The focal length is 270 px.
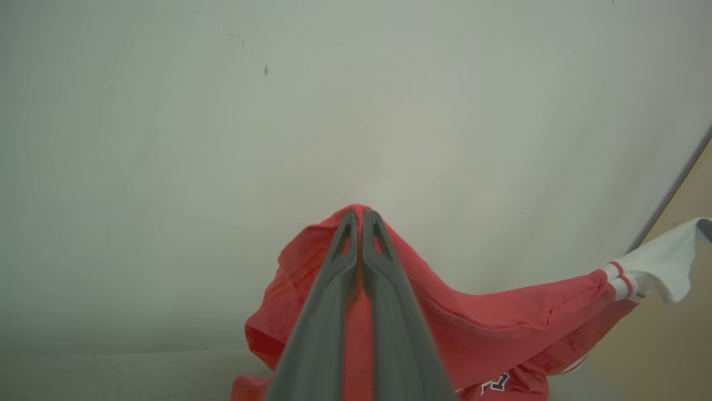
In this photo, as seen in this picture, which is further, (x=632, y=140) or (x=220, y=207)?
(x=632, y=140)

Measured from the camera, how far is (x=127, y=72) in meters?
0.237

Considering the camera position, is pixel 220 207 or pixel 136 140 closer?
pixel 136 140

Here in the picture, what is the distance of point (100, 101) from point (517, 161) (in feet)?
2.008

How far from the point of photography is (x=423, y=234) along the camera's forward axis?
1.573 ft

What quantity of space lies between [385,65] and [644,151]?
0.902 metres

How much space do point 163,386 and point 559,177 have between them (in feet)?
2.499

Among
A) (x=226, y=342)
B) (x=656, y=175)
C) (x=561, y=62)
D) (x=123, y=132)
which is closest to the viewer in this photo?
(x=123, y=132)

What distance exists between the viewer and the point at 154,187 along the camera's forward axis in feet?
0.916

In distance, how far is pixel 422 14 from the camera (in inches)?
13.02

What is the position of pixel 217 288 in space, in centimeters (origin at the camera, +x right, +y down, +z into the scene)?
(-18.4, 10.2, 35.1)

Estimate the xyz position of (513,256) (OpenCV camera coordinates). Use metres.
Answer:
(0.377, 0.109, 0.640)

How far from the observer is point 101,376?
196mm

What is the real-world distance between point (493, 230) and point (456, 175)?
190 mm

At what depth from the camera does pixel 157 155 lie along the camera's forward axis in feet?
0.887

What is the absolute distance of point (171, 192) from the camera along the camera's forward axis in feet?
0.946

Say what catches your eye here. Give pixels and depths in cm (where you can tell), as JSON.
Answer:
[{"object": "pale wall", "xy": [334, 111], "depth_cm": 33.2}, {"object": "white sleeve", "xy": [662, 265]}, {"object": "red cloth", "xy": [489, 329]}]

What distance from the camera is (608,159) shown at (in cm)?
66.2
